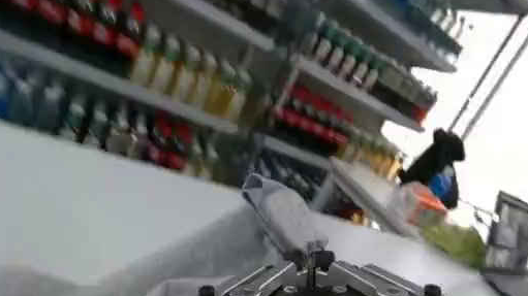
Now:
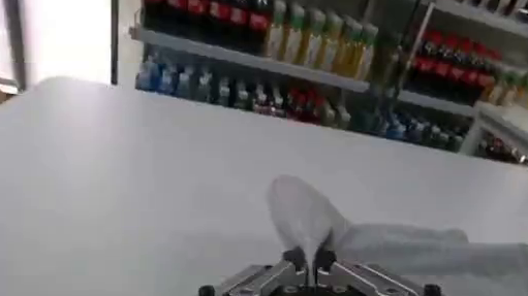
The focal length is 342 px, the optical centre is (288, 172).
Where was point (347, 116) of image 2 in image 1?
[214, 154]
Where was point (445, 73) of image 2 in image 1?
[308, 128]
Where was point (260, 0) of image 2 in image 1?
[131, 24]
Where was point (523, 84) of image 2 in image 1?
[370, 146]
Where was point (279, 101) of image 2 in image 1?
[142, 131]
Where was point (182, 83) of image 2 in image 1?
[21, 92]
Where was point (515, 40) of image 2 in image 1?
[364, 109]
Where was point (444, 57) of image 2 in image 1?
[308, 113]
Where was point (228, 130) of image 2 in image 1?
[33, 161]
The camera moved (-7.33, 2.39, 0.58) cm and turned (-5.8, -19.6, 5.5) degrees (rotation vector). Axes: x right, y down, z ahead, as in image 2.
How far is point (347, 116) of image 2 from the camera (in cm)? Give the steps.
Match in image 1: (214, 154)
Lens distortion: small
With the camera's turn undone = (214, 154) rotated by (5.8, 19.6, -5.5) degrees = (329, 121)
Shift in x = 329 - 347 = -18 px
Pixels from centre = 329 - 288 = 41 px
Depth = (focal length * move right - pixels from centre * move ahead) / shift = (342 * (-7.33) - 41 * 0.58) / (-18) = (-2506.86 - 23.78) / (-18) = -2530.64 / (-18) = 140.6 cm
